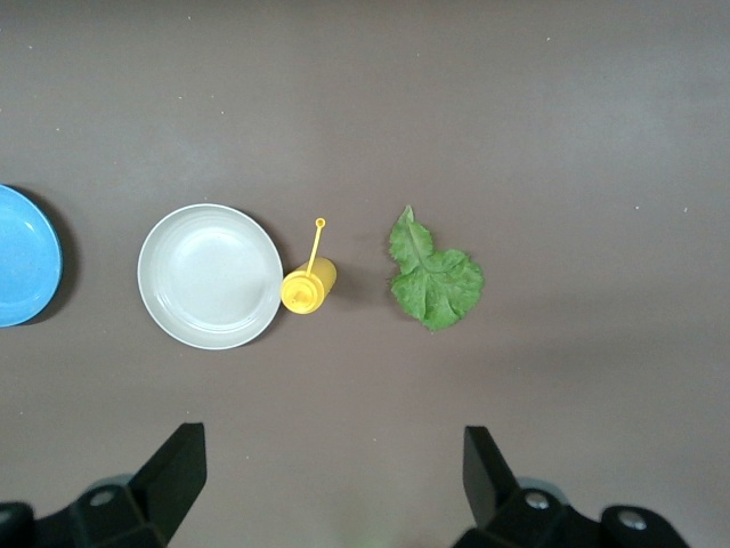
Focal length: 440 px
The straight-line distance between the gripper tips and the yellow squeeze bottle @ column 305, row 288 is 303mm.
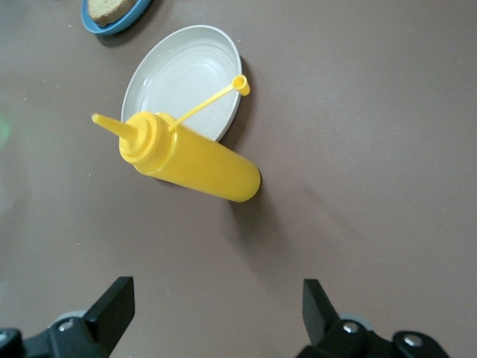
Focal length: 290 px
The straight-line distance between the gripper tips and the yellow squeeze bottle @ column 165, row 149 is 94mm.
